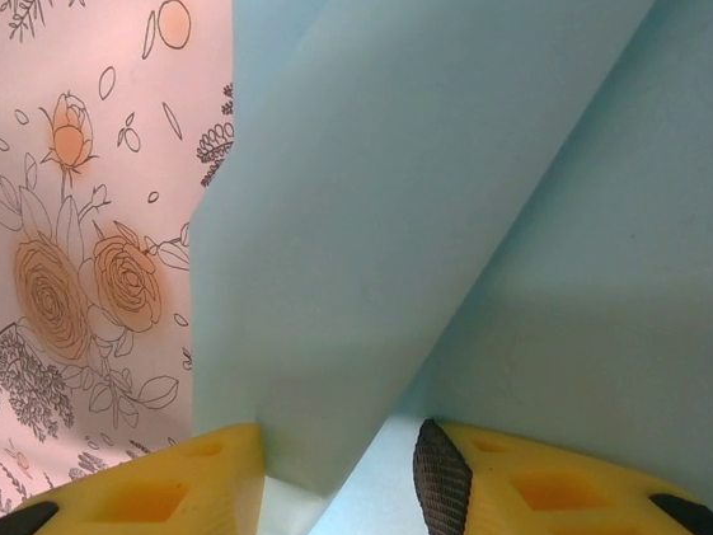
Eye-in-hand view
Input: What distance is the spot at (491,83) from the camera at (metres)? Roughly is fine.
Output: From the lens, the spot at (491,83) is about 0.06 m away.
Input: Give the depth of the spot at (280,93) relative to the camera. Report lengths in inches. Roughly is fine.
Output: The range from the camera to the spot at (280,93) is 3 in.
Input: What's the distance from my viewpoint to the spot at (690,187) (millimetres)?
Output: The depth of the spot at (690,187) is 62 mm.
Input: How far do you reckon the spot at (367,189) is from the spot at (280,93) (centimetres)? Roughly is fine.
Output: As the crow flies, the spot at (367,189) to the spot at (280,93) is 2 cm.
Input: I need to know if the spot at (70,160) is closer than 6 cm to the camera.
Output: no
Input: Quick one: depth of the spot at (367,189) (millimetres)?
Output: In camera coordinates, the spot at (367,189) has a depth of 77 mm.
